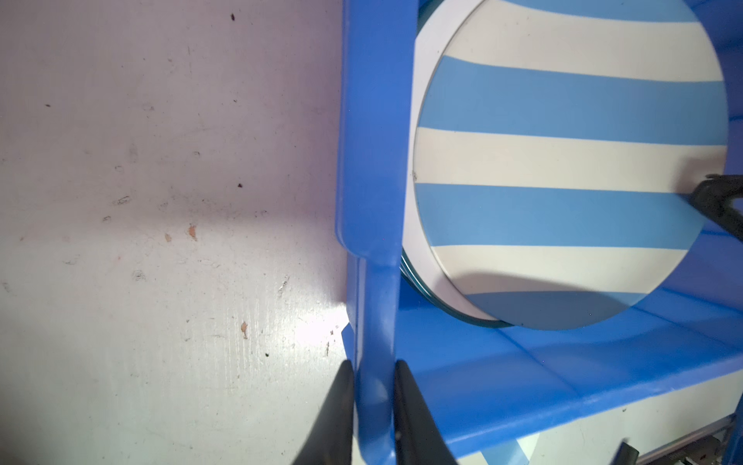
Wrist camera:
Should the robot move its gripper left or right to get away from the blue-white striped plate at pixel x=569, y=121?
left
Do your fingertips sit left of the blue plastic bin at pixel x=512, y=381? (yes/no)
yes
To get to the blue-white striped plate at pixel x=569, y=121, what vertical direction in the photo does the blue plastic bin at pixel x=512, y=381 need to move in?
up
